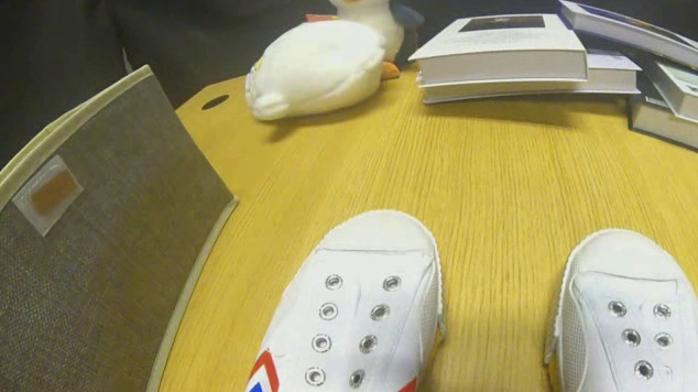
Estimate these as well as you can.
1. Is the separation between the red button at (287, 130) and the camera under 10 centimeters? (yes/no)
I'd need a view that shows the red button, and this one doesn't.
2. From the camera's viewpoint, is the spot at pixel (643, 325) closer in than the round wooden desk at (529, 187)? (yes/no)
Yes.
